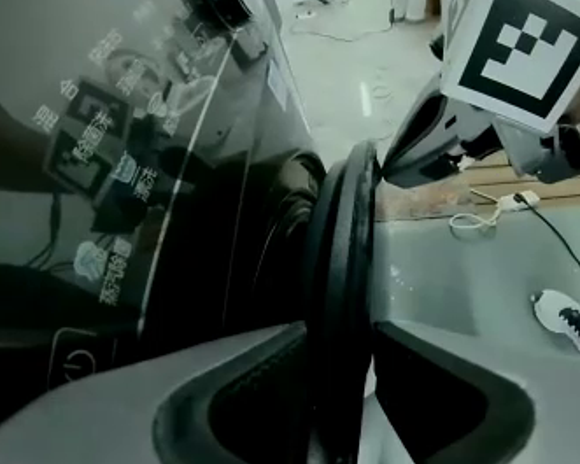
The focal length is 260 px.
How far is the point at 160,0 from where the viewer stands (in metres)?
0.082

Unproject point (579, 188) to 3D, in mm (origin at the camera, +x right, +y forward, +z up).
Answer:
(1172, 691, 143)

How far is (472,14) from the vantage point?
0.215 ft

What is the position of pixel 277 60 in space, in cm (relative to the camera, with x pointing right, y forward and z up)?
(-1.6, 21.8, 15.9)

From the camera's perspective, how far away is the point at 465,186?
813 mm

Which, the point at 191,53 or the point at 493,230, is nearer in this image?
the point at 191,53

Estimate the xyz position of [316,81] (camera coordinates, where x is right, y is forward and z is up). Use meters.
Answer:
(0.163, 1.693, 1.071)

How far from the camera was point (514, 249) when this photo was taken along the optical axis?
2.193ft

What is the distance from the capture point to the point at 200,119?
11.1cm

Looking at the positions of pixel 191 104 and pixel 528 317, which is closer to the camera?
pixel 191 104

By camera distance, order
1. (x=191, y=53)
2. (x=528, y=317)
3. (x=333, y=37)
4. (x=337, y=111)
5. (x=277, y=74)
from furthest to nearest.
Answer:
(x=333, y=37) → (x=337, y=111) → (x=528, y=317) → (x=277, y=74) → (x=191, y=53)

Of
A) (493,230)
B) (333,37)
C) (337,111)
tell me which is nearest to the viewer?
(493,230)

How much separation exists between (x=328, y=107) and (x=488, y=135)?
159.2 centimetres

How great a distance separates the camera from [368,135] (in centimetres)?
135.9

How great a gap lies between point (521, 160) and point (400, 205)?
2.595 feet

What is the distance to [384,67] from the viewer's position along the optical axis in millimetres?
1572

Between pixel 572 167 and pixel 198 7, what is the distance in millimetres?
251

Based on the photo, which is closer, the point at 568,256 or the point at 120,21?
the point at 120,21

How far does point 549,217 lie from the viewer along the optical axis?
0.657m

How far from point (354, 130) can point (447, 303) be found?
3.537ft

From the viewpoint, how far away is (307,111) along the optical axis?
5.192ft

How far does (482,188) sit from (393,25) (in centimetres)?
188.7

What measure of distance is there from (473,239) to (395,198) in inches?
11.92
